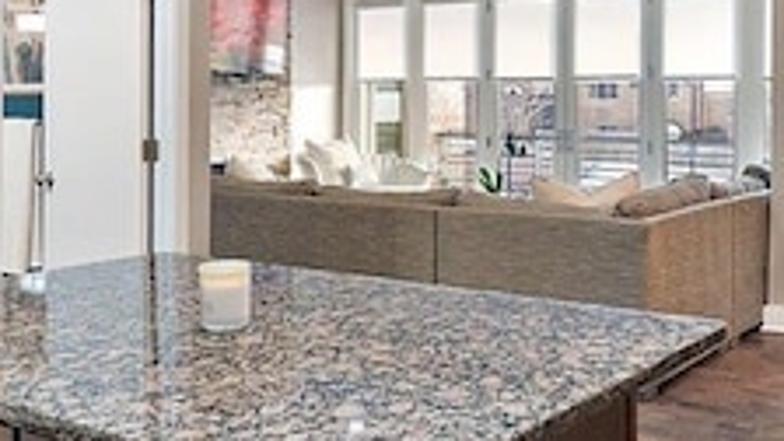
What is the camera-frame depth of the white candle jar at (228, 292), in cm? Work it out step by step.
Edge pixels: (225, 259), (225, 333)
Actual size across the view ≈ 12.5 cm
Size in the image = 333 - 259 = 74 px
Focal length ≈ 1020 px
Distance from the camera = focal length · actual size / size in the image = 1020 · 12.5 / 74 = 172.3 cm
